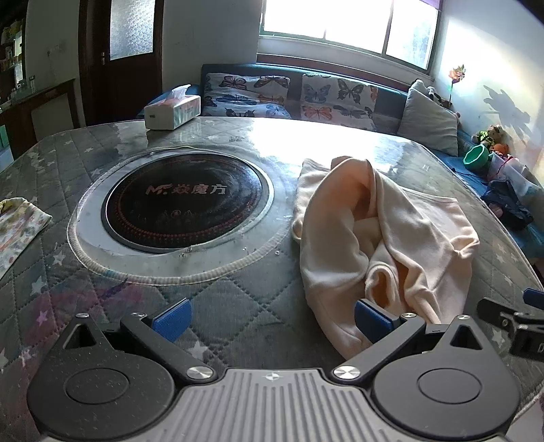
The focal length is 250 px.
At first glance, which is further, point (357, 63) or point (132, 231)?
point (357, 63)

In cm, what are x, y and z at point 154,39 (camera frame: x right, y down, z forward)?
(-98.4, -164.9, 141.0)

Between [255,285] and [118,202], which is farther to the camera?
[118,202]

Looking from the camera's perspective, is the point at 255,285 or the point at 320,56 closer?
the point at 255,285

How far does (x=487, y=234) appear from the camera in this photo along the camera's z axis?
0.331m

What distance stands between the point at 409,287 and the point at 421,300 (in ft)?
0.062

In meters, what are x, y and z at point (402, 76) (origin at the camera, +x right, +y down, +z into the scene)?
(1.466, -1.861, 2.169)

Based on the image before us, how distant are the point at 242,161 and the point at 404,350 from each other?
0.381m

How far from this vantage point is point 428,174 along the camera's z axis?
1.537 ft

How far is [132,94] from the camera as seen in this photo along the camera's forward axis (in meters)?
1.754

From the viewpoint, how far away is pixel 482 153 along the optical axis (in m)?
1.362

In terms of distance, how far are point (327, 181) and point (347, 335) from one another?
0.152 m

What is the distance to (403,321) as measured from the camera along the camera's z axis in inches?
3.59

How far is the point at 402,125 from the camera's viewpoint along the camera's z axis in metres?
1.806

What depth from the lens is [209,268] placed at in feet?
0.763

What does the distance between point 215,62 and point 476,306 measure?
2.145 metres

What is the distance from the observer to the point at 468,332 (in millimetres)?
69
